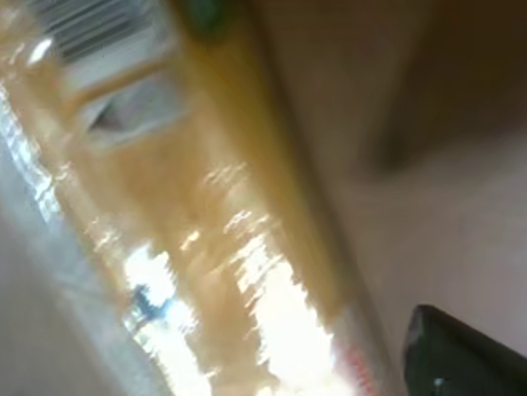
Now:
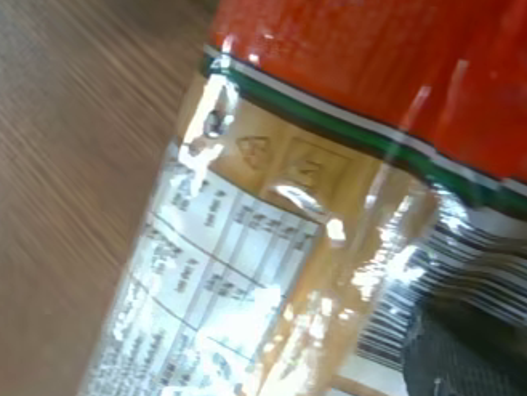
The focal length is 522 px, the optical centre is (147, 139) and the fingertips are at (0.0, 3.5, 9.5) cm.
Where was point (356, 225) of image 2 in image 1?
out of view
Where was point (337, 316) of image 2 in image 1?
[21, 60]
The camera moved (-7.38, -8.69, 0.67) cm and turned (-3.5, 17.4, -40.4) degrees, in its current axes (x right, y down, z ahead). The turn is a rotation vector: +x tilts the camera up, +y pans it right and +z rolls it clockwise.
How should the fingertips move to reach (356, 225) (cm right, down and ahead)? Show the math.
Match in image 1: out of view, so can't triangulate
Estimated depth ~ 9.1 cm
Right of the camera = (x - centre x) * depth / focal length = (356 - 147) * 9.1 / 522 = 3.6 cm
Down from the camera = (y - centre y) * depth / focal length = (225 - 139) * 9.1 / 522 = 1.5 cm
Offset = (right, down, depth) - fingertips = (3.6, 1.5, 9.1) - (0.0, 3.5, 9.5) = (3.6, -2.0, -0.4) cm
Would closing now pinch that exact spot? no
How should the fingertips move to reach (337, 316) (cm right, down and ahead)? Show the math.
Match in image 1: (21, 60)
Lens distortion: small
With the camera's turn undone = (21, 60) rotated by (3.5, -17.4, 40.4) degrees = (-46, -110)
Parallax in y = -110 - 316 = -426 px
Pixels from centre = -110 - 139 = -249 px
Depth = (focal length * move down - pixels from centre * move ahead) / parallax = (522 * (-8.69) - (-249) * 0.67) / (-426) = (-4536.18 - (-166.83)) / (-426) = -4369.35 / (-426) = 10.3 cm
Right of the camera = (x - centre x) * depth / focal length = (337 - 147) * 10.3 / 522 = 3.7 cm
Down from the camera = (y - centre y) * depth / focal length = (316 - 139) * 10.3 / 522 = 3.5 cm
Offset = (right, down, depth) - fingertips = (3.7, 3.5, 10.3) - (0.0, 3.5, 9.5) = (3.7, 0.0, 0.8) cm
Would closing now pinch that exact spot? maybe
